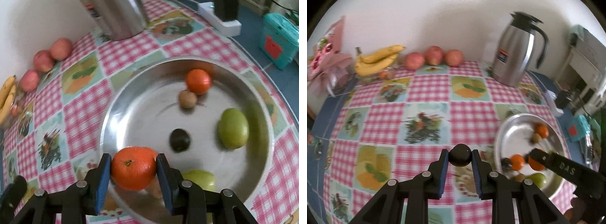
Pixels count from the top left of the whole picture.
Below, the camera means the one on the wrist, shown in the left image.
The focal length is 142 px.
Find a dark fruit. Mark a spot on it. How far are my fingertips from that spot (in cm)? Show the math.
Where the fingertips would meet: pixel (133, 160), depth ≈ 12.9 cm
Dark fruit: pixel (179, 140), depth ≈ 16.3 cm
Ahead = object depth - fingertip depth = 16.3 - 12.9 = 3.4 cm
Right of the fingertips ≈ 5.6 cm
Down from the fingertips ≈ -1.3 cm
Straight-line distance = sqrt(ahead^2 + right^2 + down^2) = sqrt(3.4^2 + 5.6^2 + (-1.3)^2) = 6.7 cm
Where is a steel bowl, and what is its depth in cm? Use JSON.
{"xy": [123, 91], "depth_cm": 20.7}
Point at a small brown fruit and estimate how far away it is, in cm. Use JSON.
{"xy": [188, 99], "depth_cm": 17.7}
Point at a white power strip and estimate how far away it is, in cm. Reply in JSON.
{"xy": [232, 28], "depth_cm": 18.3}
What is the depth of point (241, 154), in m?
0.143
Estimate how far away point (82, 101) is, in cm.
27.6
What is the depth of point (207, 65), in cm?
17.3
